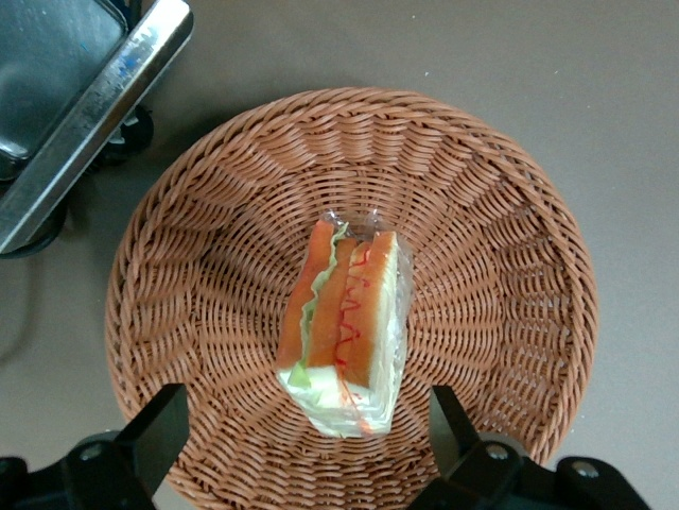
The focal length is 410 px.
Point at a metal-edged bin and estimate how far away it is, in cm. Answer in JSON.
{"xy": [75, 118], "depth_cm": 19.4}
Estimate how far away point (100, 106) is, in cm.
19.4
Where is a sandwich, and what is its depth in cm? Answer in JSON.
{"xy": [344, 324], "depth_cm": 18.4}
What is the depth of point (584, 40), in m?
0.27
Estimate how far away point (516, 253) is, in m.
0.27
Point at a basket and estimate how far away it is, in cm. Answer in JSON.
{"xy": [191, 245], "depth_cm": 26.2}
